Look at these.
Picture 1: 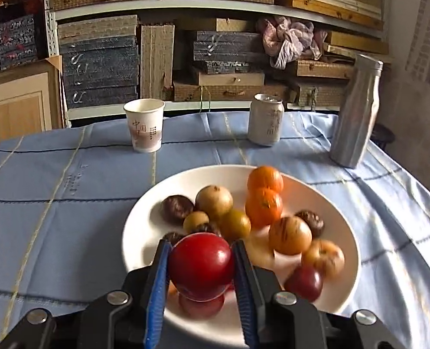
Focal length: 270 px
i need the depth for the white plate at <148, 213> Roughly 12.0 inches.
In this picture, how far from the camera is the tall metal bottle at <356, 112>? The tall metal bottle at <356, 112> sits about 16.7 inches away.
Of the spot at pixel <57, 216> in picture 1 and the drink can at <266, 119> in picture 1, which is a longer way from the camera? It would be the drink can at <266, 119> in picture 1.
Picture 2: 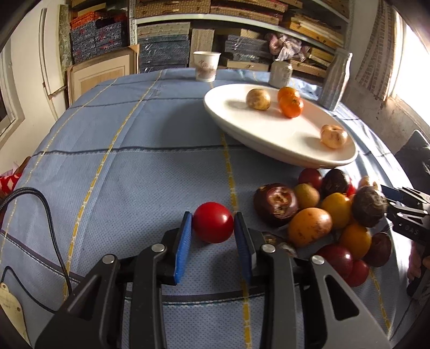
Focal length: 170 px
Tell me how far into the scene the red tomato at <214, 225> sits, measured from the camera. Somewhere near 4.4 inches.
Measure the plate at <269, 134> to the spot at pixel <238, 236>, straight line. Around 6.6 inches, point to point.
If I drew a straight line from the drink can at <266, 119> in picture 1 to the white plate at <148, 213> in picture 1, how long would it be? About 11.5 inches apart.
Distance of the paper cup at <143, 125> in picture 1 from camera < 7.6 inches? no
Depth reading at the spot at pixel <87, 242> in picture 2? Depth: 4.4 inches.
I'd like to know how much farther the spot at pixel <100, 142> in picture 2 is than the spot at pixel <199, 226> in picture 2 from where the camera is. About 3.5 inches further away.
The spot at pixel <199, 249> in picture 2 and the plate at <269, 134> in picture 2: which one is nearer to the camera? The spot at pixel <199, 249> in picture 2.
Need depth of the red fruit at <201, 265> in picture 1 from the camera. I'd say 4.1 inches.
